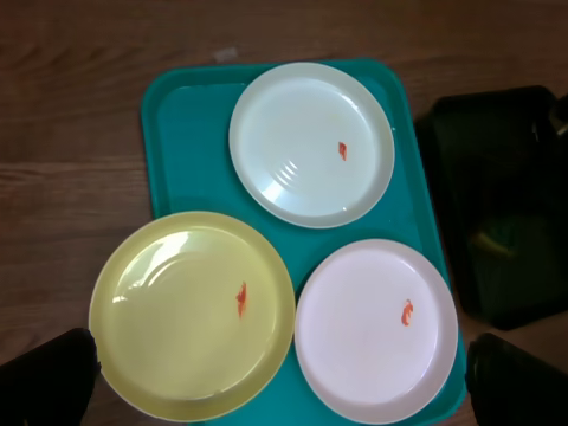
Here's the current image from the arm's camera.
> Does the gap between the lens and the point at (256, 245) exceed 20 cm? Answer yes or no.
Yes
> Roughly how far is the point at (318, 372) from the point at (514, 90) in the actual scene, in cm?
The point at (318, 372) and the point at (514, 90) sit about 41.1 cm from each other.
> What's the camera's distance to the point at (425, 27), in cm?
In camera coordinates, the point at (425, 27) has a depth of 50.7 cm.
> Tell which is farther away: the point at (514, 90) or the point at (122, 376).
Between the point at (514, 90) and the point at (122, 376), the greater distance from the camera belongs to the point at (514, 90).
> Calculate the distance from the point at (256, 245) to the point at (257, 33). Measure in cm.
The actual distance between the point at (256, 245) and the point at (257, 33) is close to 24.9 cm.
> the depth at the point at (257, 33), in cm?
The distance between the lens and the point at (257, 33) is 44.6 cm.
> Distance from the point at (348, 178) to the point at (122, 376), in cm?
The 3D distance between the point at (122, 376) and the point at (348, 178) comes to 29.9 cm.
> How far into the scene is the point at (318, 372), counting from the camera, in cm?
The distance from the camera to the point at (318, 372) is 39.3 cm.
